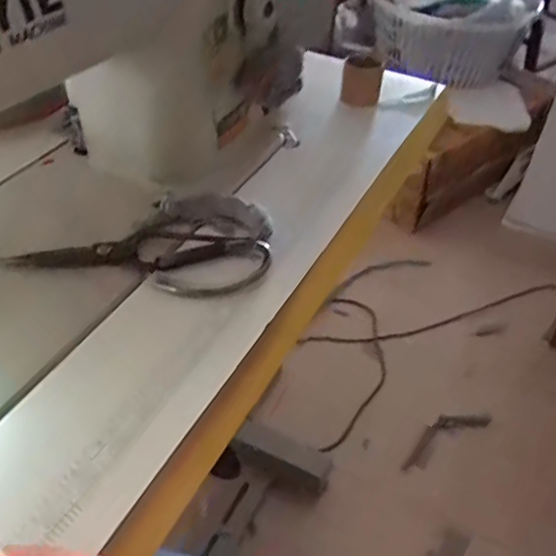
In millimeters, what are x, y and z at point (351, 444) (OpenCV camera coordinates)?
(145, 328, 1163)

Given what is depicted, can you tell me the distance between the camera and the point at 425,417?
46.73 inches

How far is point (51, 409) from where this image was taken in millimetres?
355

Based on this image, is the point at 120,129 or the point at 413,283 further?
the point at 413,283

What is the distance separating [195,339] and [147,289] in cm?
5.7

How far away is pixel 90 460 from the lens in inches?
12.85

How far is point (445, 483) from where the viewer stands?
1.14 m

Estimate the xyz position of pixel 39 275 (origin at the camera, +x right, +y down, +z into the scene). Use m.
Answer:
(-0.176, -0.002, 0.433)

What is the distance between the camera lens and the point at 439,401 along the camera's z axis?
1.19 metres

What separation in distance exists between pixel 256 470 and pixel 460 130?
42.99 inches

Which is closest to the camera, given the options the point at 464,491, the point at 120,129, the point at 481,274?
the point at 120,129

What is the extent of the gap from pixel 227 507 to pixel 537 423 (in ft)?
2.10

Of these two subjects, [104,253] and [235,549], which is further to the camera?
[235,549]

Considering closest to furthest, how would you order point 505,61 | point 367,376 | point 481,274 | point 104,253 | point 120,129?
point 104,253 → point 120,129 → point 367,376 → point 481,274 → point 505,61

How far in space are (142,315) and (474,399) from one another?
95.8 centimetres

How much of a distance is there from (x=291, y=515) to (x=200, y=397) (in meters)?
0.63

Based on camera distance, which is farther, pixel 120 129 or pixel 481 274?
pixel 481 274

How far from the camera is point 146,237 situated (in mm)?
449

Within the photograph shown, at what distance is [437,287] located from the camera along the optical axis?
149.2 centimetres

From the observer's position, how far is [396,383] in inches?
48.55

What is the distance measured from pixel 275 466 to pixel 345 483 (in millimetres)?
127

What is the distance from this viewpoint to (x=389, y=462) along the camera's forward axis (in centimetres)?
115.0

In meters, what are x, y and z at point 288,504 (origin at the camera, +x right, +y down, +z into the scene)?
(0.018, 0.392, 1.021)
